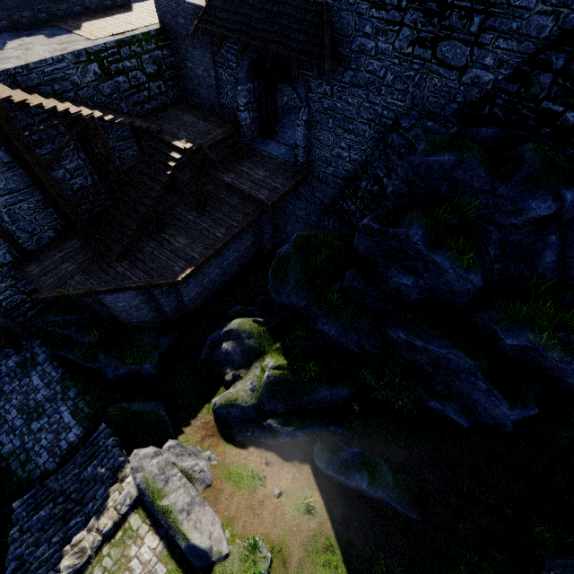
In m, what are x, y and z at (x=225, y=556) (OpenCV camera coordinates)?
(-1.73, 7.60, 8.09)

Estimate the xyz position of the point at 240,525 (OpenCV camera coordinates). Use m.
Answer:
(-1.43, 7.36, 8.87)

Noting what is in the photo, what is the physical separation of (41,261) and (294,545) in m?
14.5

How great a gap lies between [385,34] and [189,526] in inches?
594

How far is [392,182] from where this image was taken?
910cm

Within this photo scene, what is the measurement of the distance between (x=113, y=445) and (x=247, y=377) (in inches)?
212

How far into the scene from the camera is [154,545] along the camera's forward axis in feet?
27.3

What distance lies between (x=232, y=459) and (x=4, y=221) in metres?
12.9

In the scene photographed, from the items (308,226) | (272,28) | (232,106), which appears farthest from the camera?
(308,226)

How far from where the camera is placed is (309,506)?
9555 millimetres

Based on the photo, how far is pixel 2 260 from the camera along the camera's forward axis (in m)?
11.8

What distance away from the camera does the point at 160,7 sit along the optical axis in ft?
39.4

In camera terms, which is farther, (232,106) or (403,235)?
(232,106)

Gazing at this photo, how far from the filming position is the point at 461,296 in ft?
27.1

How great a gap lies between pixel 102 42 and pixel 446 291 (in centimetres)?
1524

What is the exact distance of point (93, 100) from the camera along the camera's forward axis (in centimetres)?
1162

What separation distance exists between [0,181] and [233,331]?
10.2 metres

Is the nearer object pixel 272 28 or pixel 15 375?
pixel 272 28

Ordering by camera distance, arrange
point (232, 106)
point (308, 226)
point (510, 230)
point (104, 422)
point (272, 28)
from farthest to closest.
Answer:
point (308, 226)
point (232, 106)
point (104, 422)
point (272, 28)
point (510, 230)

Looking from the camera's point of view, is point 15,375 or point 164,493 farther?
point 15,375

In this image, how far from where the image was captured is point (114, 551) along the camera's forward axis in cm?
827

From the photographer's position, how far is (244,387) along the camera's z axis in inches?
468

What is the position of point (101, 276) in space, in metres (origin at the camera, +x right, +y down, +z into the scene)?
(-7.80, -0.43, 12.09)
